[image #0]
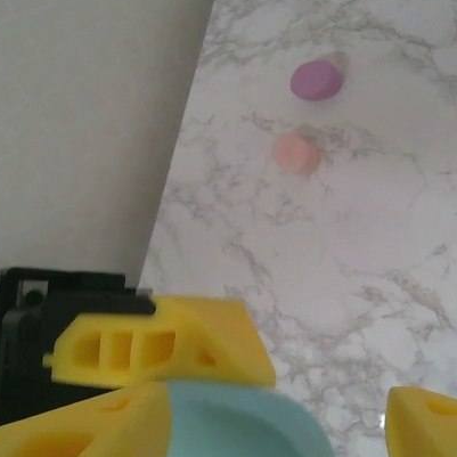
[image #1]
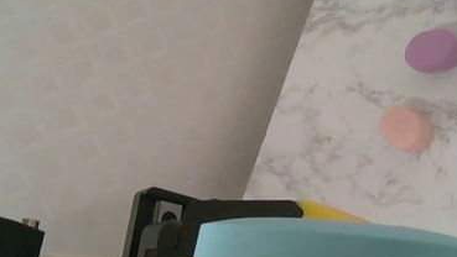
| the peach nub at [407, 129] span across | 0.059 meters |
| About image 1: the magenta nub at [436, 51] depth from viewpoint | 0.493 meters |
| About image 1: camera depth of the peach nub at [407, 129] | 0.497 meters |
